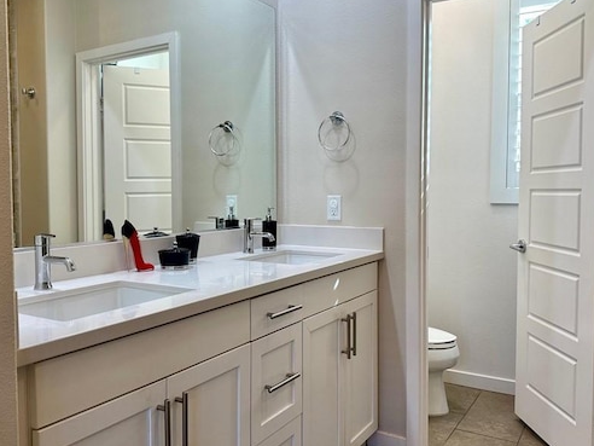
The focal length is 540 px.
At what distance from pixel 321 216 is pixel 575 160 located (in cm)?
111

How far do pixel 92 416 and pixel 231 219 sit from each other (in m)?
1.47

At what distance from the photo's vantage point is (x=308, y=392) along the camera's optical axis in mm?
1881

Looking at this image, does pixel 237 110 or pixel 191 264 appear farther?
pixel 237 110

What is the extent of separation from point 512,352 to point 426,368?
3.08 ft

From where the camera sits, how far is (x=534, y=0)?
9.60ft

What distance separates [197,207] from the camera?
2.33 metres

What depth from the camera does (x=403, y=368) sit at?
2399mm

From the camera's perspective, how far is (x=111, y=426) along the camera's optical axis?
114cm

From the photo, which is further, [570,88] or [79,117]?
[570,88]

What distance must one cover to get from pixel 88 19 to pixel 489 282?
245 centimetres

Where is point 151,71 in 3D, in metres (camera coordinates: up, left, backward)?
(0.58, 0.56, -2.07)

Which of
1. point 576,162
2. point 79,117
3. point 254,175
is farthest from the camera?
point 254,175

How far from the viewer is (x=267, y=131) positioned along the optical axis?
2660 mm

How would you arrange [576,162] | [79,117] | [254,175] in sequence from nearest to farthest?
[79,117], [576,162], [254,175]

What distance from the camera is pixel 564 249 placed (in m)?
2.29

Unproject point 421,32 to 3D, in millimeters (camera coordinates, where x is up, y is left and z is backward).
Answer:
(802, -525, -2271)

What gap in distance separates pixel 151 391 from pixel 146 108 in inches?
47.2

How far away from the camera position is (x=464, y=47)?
3123 millimetres

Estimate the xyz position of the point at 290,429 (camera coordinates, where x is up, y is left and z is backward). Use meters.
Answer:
(-0.67, 0.02, -1.77)

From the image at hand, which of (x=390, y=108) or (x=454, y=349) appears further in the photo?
(x=454, y=349)

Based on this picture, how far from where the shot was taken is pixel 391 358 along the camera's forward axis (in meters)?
2.42

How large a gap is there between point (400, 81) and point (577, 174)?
0.82 metres
